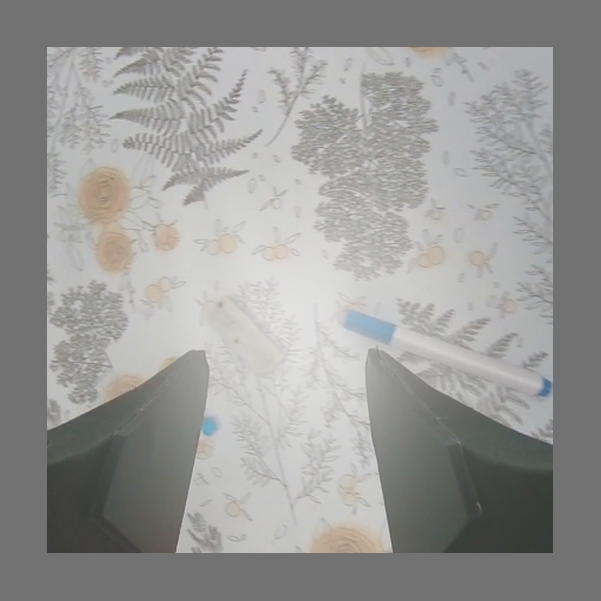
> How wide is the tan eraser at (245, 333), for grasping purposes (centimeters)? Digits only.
2.2
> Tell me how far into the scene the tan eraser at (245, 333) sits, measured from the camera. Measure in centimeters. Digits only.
29.1
